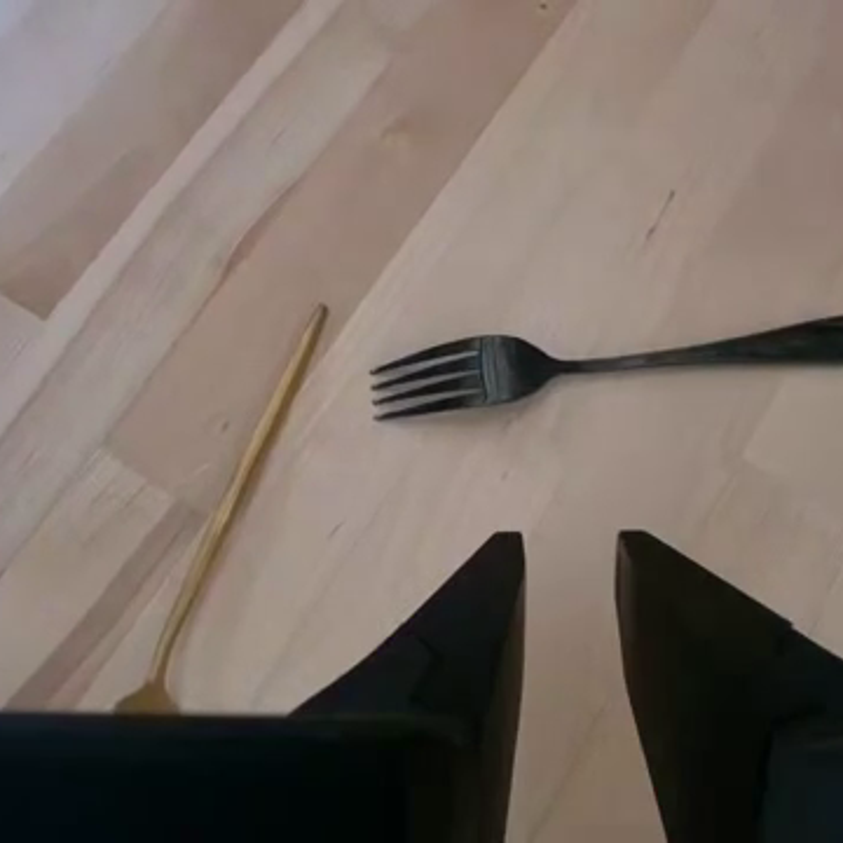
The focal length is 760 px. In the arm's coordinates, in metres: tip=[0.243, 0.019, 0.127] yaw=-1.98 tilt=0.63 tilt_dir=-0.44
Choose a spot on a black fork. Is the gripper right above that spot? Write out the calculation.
Black fork: pixel (481, 371)
Where the gripper would land: (522, 612)
Offset right in the image ≈ -0.013 m
Offset up in the image ≈ 0.078 m
Image right, in the arm's axes = (cos(yaw), sin(yaw)) = (cos(-1.98), sin(-1.98)) = (-0.398, -0.917)
Image up, in the arm's axes = (-sin(yaw), cos(yaw)) = (0.917, -0.398)
Move = offset right · image right + offset up · image up = -0.013 · (-0.398, -0.917) + 0.078 · (0.917, -0.398) = (0.077, -0.019) m
Target = tip + move = (0.243, 0.019) + (0.077, -0.019) = (0.320, 0.000) m
Distance to move = √(0.077² + (-0.019)²) = 0.079 m
Lined up (within 0.02 m)? 0.079 ≥ 0.02, so no
